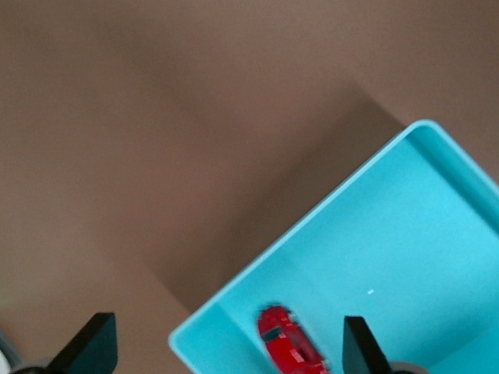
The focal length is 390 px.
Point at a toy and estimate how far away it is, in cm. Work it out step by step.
Location: (291, 344)
Edges: (273, 361), (307, 336)
Apparent size = √((307 − 273)² + (361 − 336)²) = 42 px
Real size ≈ 4.4 cm
Depth = focal length × real size ÷ apparent size = 390 × 4.4 ÷ 42 = 40.9 cm
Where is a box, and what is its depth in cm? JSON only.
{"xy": [476, 212], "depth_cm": 38.3}
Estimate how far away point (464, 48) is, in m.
0.360
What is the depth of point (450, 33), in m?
0.360
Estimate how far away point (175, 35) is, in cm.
42.3
